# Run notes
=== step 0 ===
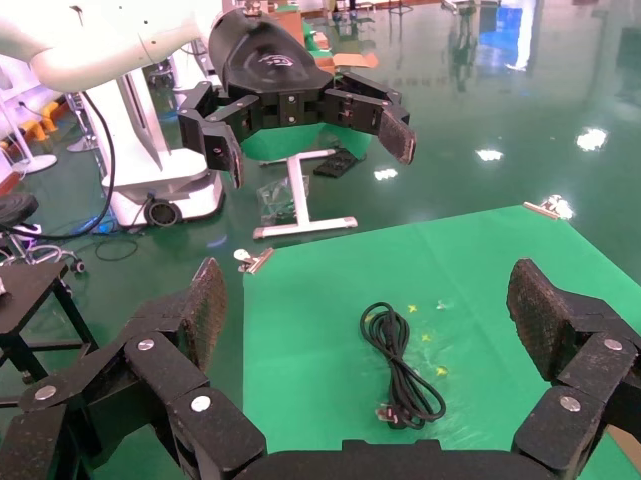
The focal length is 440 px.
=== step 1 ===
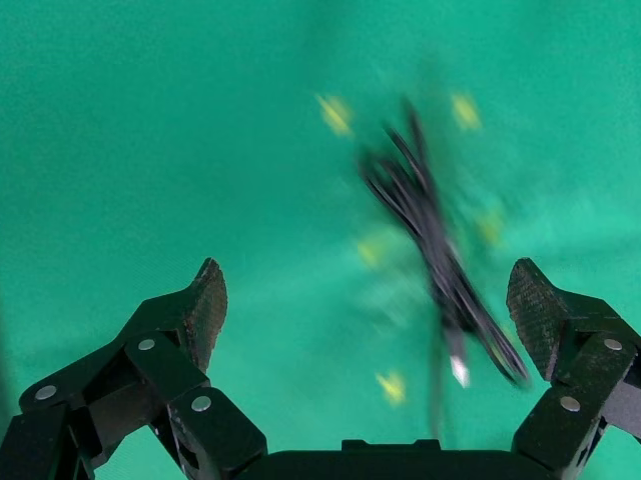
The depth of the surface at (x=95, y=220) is 8.0 inches.
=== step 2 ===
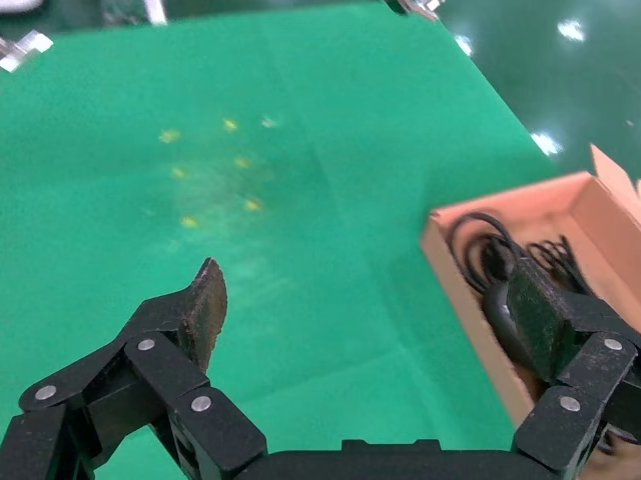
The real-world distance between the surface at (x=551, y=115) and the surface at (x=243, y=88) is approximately 49.8 inches.
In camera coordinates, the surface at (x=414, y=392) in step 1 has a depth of 8.7 inches.
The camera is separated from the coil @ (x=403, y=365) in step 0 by 21.3 inches.
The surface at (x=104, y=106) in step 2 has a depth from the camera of 20.1 inches.
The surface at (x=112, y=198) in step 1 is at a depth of 8.0 inches.
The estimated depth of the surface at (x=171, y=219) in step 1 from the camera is 8.1 inches.
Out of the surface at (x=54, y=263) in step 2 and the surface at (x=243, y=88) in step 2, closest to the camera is the surface at (x=54, y=263) in step 2.
